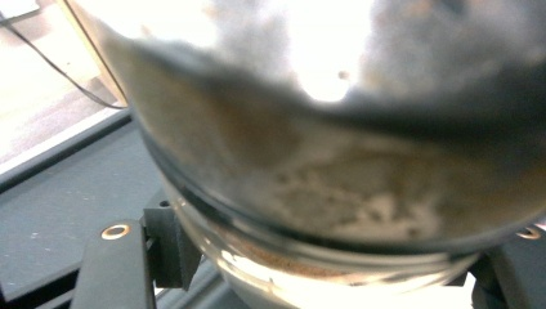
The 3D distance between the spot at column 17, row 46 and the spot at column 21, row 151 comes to 0.63 m.
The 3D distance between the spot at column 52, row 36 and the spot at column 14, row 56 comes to 0.22 m.
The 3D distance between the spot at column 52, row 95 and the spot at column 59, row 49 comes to 0.29 m.
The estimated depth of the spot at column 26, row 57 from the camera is 1.59 m.
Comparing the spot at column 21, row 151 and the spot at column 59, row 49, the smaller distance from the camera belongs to the spot at column 21, row 151.
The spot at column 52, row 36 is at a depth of 1.62 m.
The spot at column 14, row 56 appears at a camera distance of 1.56 m.
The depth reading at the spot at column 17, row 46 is 1.56 m.
